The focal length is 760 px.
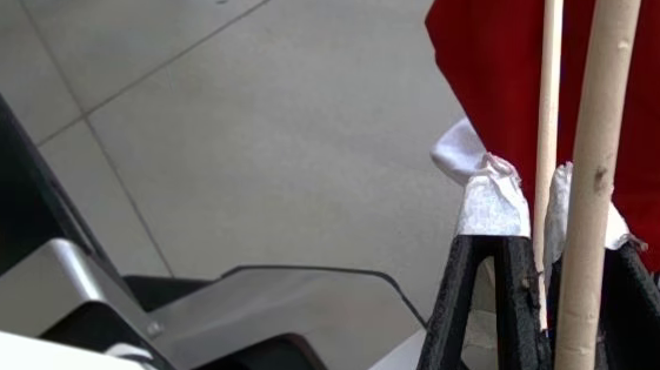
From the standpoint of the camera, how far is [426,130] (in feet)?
3.329

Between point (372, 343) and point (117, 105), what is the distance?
667 mm

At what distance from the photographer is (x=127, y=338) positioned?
49.0 cm

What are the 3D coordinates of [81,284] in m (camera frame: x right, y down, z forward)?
(-0.147, 0.061, 0.495)

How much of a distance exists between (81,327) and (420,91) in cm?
65.2

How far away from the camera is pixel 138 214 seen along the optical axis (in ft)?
3.584

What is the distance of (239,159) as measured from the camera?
3.547 ft

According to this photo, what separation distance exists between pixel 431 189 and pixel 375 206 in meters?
0.074

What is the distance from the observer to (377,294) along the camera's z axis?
0.678 meters

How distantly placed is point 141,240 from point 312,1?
1.364ft

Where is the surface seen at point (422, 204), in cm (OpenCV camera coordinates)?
(12.1, 2.5, 97.3)

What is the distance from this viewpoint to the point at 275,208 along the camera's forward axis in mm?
1034

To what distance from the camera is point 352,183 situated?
1.015 meters

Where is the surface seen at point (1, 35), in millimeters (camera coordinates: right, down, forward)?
(-494, -229, 1295)

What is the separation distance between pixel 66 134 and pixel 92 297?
741mm

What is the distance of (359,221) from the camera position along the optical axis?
0.990 meters

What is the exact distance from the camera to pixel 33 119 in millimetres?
1215

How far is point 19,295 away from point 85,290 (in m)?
0.043
